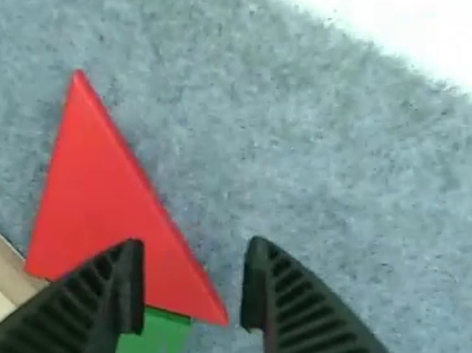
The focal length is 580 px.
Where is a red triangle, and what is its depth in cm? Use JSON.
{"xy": [102, 199], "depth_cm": 17.3}
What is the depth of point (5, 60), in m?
0.17
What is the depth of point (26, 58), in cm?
16.7
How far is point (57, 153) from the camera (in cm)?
16.9
